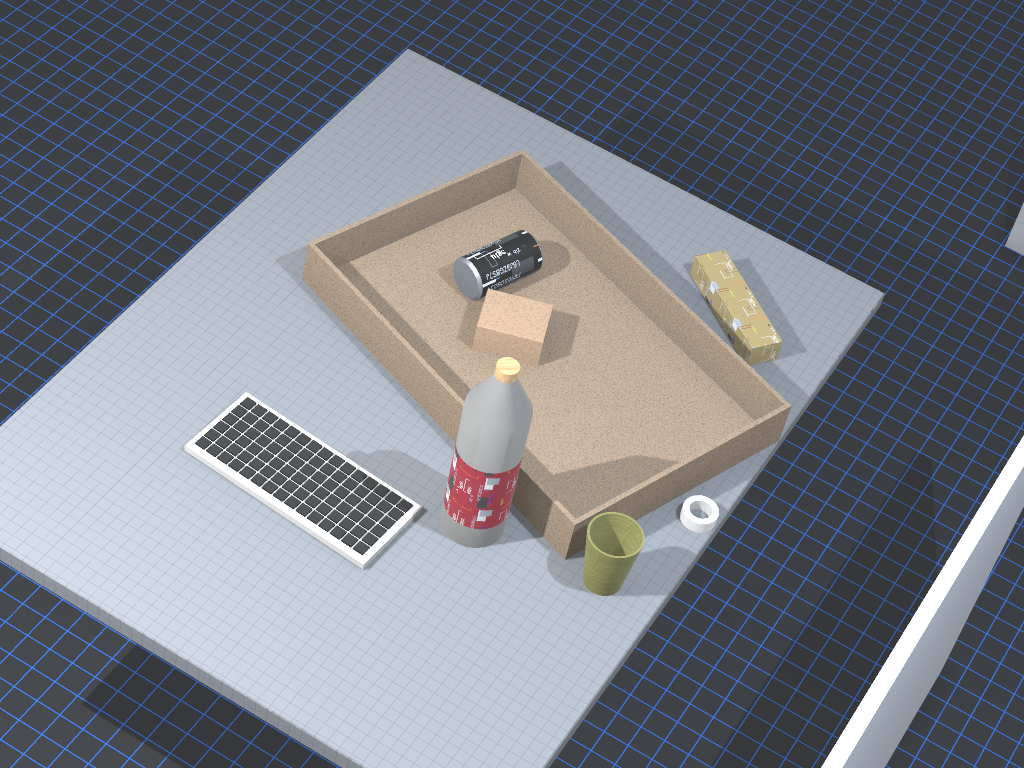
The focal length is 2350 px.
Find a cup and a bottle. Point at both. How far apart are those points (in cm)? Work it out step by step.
Cup: pixel (610, 551), depth ~ 311.2 cm
Bottle: pixel (487, 458), depth ~ 298.4 cm
Offset in the image plane ~ 20.5 cm
Depth offset = 311.2 - 298.4 = 12.8 cm
Distance = sqrt(offset in the image plane**2 + depth offset**2) = sqrt(20.5**2 + 12.8**2) = 24.2 cm
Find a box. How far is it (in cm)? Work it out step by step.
Pixel: (736, 308)
Opposite edges: (718, 319), (753, 296)
Apparent size = sqrt((753 - 718)**2 + (319 - 296)**2) = 42 px
Real size ~ 6.2 cm
Distance = focal length * real size / apparent size = 2350 * 6.2 / 42 = 346.9 cm
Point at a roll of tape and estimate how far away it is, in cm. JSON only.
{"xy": [695, 521], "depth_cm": 318.3}
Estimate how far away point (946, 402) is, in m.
4.46
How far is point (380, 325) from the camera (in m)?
3.27
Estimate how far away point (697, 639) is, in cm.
398.8
